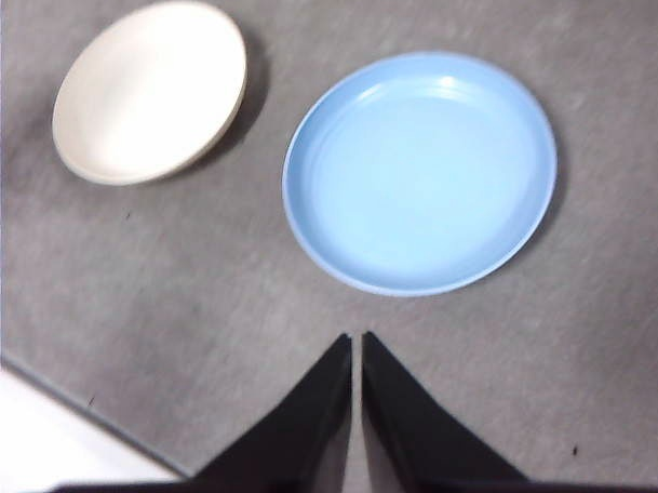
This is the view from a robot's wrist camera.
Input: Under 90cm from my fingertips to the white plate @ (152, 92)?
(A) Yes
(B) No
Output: A
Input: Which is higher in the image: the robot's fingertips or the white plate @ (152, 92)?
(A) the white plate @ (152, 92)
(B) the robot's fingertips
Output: A
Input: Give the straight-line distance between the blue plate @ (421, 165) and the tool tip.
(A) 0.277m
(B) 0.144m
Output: A
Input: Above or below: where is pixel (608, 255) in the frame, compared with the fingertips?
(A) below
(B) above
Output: B
